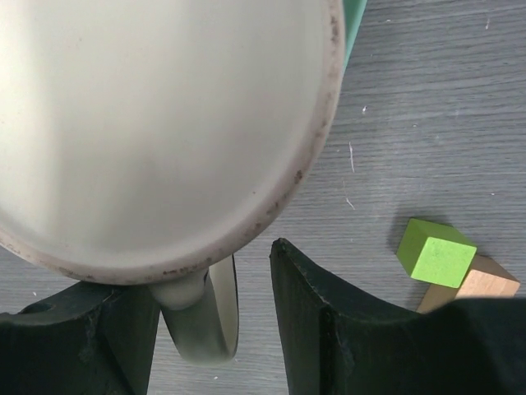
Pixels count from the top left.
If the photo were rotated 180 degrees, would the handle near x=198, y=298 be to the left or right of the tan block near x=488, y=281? right
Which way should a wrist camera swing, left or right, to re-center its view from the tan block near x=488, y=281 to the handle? left
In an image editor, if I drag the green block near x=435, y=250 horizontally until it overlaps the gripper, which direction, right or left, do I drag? left
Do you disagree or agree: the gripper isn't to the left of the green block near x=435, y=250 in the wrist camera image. disagree
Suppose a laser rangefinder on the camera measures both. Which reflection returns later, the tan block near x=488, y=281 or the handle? the tan block
